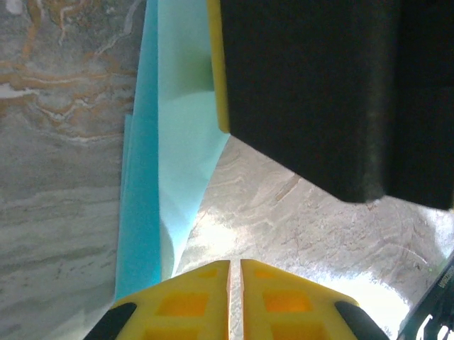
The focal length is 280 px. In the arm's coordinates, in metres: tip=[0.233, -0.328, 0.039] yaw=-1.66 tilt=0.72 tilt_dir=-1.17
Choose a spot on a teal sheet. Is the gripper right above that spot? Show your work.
Teal sheet: pixel (174, 91)
Where the gripper would land: (197, 251)
Error right in the picture ≈ -0.011 m
Error up in the picture ≈ 0.061 m
Picture right, in the arm's axes = (cos(yaw), sin(yaw)) = (cos(-1.66), sin(-1.66)) = (-0.089, -0.996)
Picture up, in the arm's axes = (-sin(yaw), cos(yaw)) = (0.996, -0.089)
Move = error right * picture right + error up * picture up = -0.011 * (-0.089, -0.996) + 0.061 * (0.996, -0.089) = (0.062, 0.006) m
New position = tip + move = (0.233, -0.328) + (0.062, 0.006) = (0.295, -0.322) m
Distance to move = sqrt(0.062^2 + 0.006^2) = 0.062 m
Lined up (within 0.02 m)? 0.062 >= 0.02, so no
